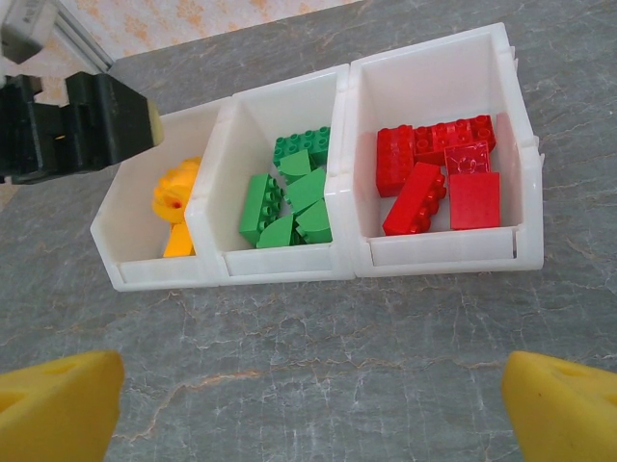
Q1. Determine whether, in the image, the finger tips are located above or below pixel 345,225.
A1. below

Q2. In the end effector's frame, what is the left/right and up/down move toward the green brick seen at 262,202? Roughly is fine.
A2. 5 centimetres left and 6 centimetres down

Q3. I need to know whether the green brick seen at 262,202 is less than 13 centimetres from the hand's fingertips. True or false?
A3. false

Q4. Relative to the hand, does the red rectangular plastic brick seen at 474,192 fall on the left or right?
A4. right

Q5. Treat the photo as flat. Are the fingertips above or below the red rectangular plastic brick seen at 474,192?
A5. below

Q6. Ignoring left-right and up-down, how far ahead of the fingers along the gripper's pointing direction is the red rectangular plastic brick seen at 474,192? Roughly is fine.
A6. 17 centimetres

